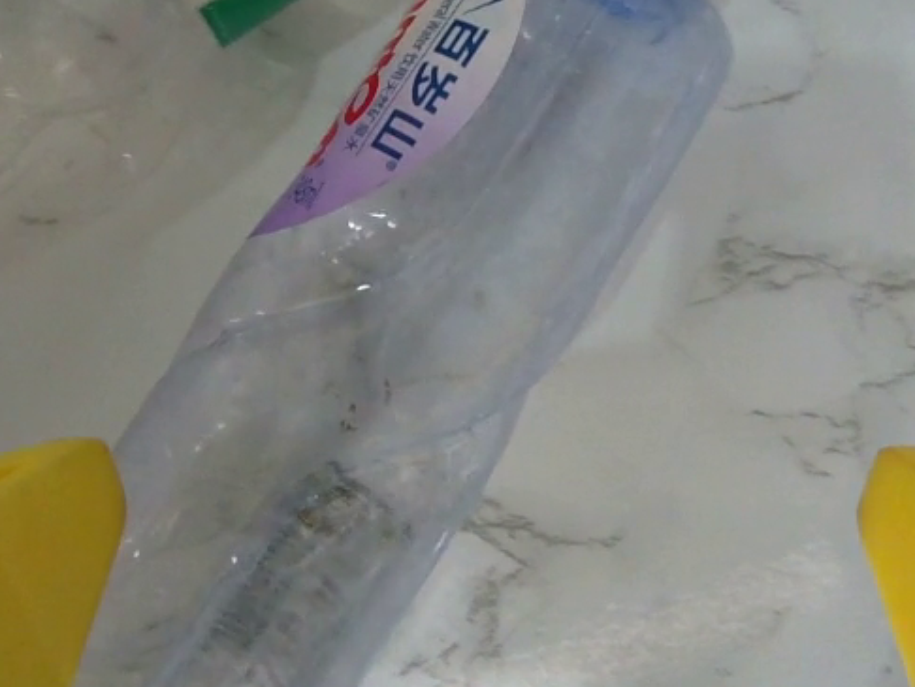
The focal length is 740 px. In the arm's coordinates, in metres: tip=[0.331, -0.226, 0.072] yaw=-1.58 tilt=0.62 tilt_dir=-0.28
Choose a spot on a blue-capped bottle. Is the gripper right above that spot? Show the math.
Blue-capped bottle: pixel (321, 435)
Going straight down, the gripper lands at: (437, 415)
Gap right in the picture ≈ -0.022 m
Gap up in the picture ≈ 0.004 m
Picture right, in the arm's axes = (cos(yaw), sin(yaw)) = (cos(-1.58), sin(-1.58)) = (-0.009, -1.000)
Picture up, in the arm's axes = (-sin(yaw), cos(yaw)) = (1.000, -0.009)
Move = gap right * picture right + gap up * picture up = -0.022 * (-0.009, -1.000) + 0.004 * (1.000, -0.009) = (0.004, 0.022) m
Target = tip + move = (0.331, -0.226) + (0.004, 0.022) = (0.335, -0.204) m
Distance to move = sqrt(0.004^2 + 0.022^2) = 0.022 m
Lined up (within 0.02 m)? 0.022 >= 0.02, so no
